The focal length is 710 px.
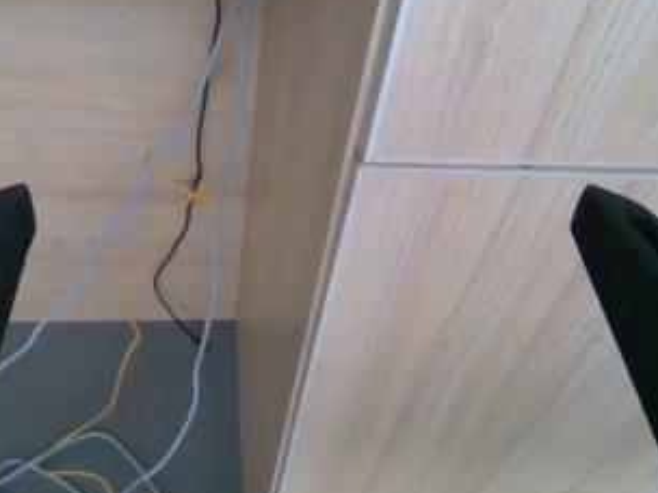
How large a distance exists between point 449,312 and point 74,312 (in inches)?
32.26

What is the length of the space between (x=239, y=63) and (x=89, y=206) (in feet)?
1.071

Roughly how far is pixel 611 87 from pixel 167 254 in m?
0.797

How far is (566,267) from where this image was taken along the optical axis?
0.520 m

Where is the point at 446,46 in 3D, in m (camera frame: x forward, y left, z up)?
(0.368, -0.058, 0.100)

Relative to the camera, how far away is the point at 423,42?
0.363 meters

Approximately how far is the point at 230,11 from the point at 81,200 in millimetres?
370

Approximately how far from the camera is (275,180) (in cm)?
69.4

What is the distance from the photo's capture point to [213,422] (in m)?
1.104

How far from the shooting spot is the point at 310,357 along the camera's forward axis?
0.547 m

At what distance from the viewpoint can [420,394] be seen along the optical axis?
1.968 feet

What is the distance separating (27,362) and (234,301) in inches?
13.74

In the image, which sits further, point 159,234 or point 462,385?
point 159,234

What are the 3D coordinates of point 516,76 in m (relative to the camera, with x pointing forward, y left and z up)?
(0.390, -0.098, 0.089)

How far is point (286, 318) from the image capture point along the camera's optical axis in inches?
24.85

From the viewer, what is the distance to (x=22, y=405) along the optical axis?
106.6 centimetres

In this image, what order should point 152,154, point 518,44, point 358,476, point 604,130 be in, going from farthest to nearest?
point 152,154
point 358,476
point 604,130
point 518,44

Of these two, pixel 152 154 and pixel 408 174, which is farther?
pixel 152 154

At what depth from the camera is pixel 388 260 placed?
48.8 cm

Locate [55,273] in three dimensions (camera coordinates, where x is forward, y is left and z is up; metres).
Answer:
(1.092, 0.435, -0.045)

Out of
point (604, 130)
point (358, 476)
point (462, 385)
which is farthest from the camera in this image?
point (358, 476)

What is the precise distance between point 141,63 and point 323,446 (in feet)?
1.628

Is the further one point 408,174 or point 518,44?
point 408,174
